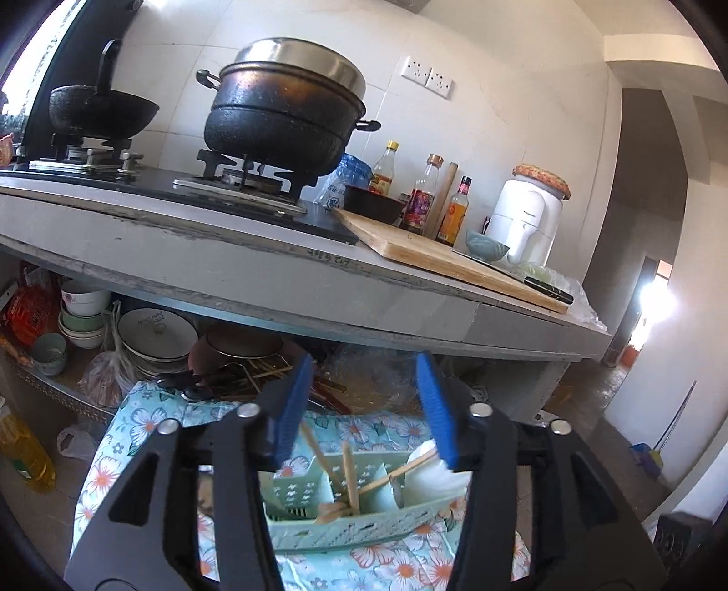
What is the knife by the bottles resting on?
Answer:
The knife is resting on a wooden cutting board.
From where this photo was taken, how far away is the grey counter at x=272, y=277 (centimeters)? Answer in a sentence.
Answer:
The grey counter at x=272, y=277 sits about 24.2 cm away.
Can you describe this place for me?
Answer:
This is a home kitchen with a grey counter holding a gas stove, a big dark pot, a wok-like pan, several bottles, a wooden board and a white appliance. Bowls, plates and other cookware are stored underneath, and a light green utensil holder sits on a floral cloth in front. A passage on the right leads towards a bright opening, and the black gripper with blue fingertips is at the bottom of the view.
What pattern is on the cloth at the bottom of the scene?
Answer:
Flowers on light blue
